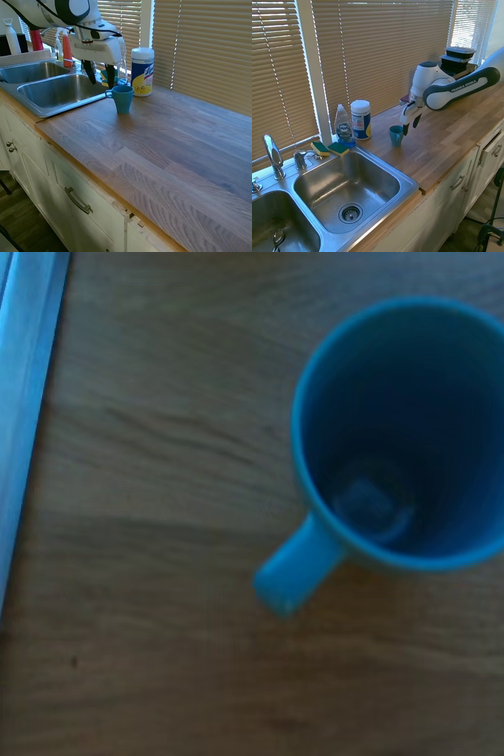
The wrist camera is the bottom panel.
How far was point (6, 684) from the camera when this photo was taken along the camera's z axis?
0.270 m

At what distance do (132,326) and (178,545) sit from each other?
109 millimetres

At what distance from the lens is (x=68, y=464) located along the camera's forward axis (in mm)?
289

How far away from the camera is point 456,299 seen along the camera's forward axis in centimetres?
31.4

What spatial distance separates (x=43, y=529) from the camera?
0.926 feet

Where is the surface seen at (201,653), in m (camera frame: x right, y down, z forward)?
(-0.022, 0.065, 0.274)

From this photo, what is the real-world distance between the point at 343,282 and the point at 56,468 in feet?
0.538

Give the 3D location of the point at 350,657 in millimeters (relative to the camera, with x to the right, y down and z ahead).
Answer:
(44, 68, 275)

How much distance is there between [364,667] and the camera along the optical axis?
10.82 inches

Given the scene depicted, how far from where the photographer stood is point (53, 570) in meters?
0.280

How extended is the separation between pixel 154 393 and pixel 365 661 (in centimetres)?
15.6

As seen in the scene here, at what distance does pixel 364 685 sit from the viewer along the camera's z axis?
0.273 meters

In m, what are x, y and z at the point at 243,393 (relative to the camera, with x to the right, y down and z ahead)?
(-0.004, -0.052, 0.298)

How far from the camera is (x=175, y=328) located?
30.5 centimetres

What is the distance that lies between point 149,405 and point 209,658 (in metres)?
0.120

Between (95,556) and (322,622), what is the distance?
104 millimetres

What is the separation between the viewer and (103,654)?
0.897 feet
